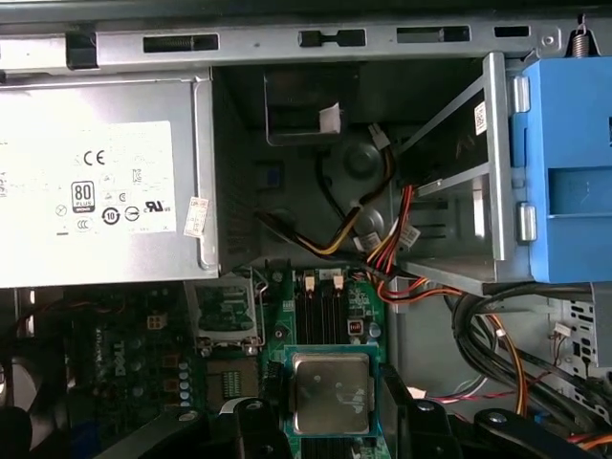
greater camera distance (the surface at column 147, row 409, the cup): not visible
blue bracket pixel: column 570, row 172
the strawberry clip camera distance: not in frame
